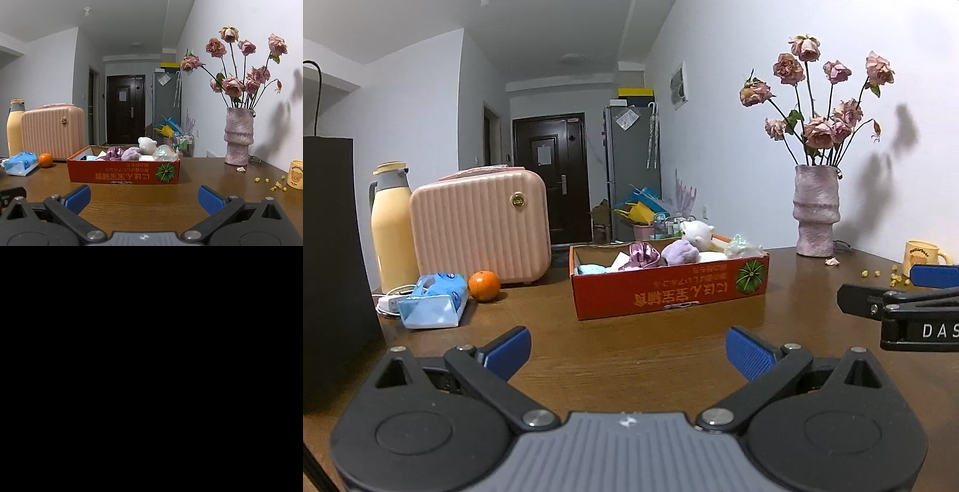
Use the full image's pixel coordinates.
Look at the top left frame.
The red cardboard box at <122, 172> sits 43.9 centimeters from the camera.
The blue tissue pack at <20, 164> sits 43.1 centimeters from the camera.
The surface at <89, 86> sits 376.8 centimeters from the camera.
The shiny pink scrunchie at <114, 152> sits 53.5 centimeters from the camera.
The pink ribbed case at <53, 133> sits 61.0 centimeters from the camera.
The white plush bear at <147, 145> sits 52.8 centimeters from the camera.
